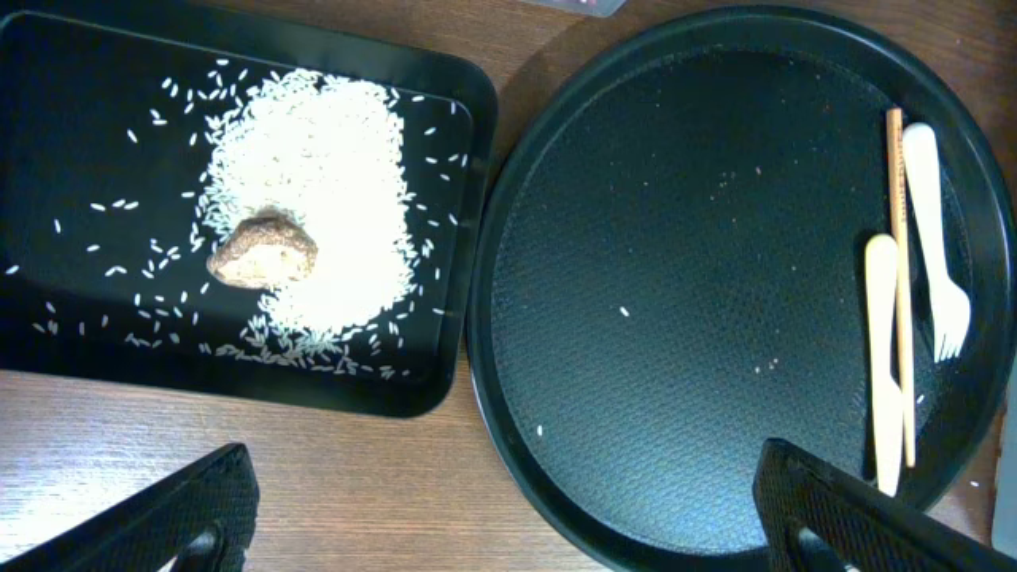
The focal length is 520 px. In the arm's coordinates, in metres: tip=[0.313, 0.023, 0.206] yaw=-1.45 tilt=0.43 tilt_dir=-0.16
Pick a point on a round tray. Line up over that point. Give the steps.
Round tray: at (668, 320)
Spot straight below the gripper: (465, 334)
Error right in the image ≈ 0.129 m
Error up in the image ≈ 0.006 m
Image right, in the arm's axes = (cos(yaw), sin(yaw)) = (cos(-1.45), sin(-1.45)) = (0.121, -0.993)
Image up, in the arm's axes = (-sin(yaw), cos(yaw)) = (0.993, 0.121)
Move = error right × image right + error up × image up = 0.129 × (0.121, -0.993) + 0.006 × (0.993, 0.121) = (0.022, -0.127) m
New position = tip + move = (0.313, 0.023) + (0.022, -0.127) = (0.335, -0.104) m
Distance to move = √(0.022² + (-0.127)²) = 0.129 m
Lined up before the move (within 0.02 m)? 0.129 ≥ 0.02, so no
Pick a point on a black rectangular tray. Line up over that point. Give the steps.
Black rectangular tray: at (80, 96)
Spot straight below the gripper: (465, 334)
Error right in the image ≈ -0.205 m
Error up in the image ≈ 0.127 m
Image right, in the arm's axes = (cos(yaw), sin(yaw)) = (cos(-1.45), sin(-1.45)) = (0.121, -0.993)
Image up, in the arm's axes = (-sin(yaw), cos(yaw)) = (0.993, 0.121)
Move = error right × image right + error up × image up = -0.205 × (0.121, -0.993) + 0.127 × (0.993, 0.121) = (0.101, 0.219) m
New position = tip + move = (0.313, 0.023) + (0.101, 0.219) = (0.414, 0.242) m
Distance to move = √(0.101² + 0.219²) = 0.241 m
Lined up before the move (within 0.02 m)? 0.241 ≥ 0.02, so no
